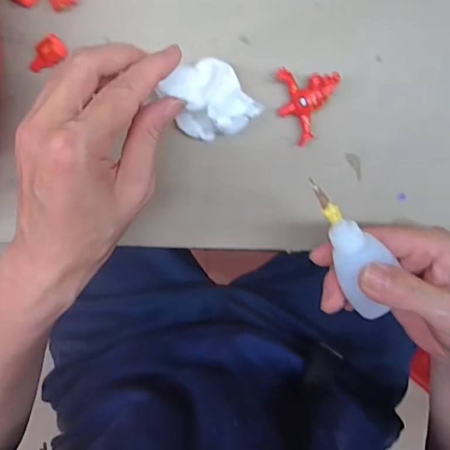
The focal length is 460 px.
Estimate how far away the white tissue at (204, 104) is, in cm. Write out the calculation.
Edge pixels: (181, 65), (234, 134)
Real size ≈ 5.6 cm
Size in the image = √((234 - 181)² + (134 - 65)²) = 87 px
Distance = focal length · real size / size in the image = 460 · 5.6 / 87 = 29.6 cm
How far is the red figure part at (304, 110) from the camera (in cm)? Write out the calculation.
Edge pixels: (337, 72), (299, 146)
Real size ≈ 5.5 cm
Size in the image = √((337 - 299)² + (146 - 72)²) = 83 px
Distance = focal length · real size / size in the image = 460 · 5.5 / 83 = 30.5 cm
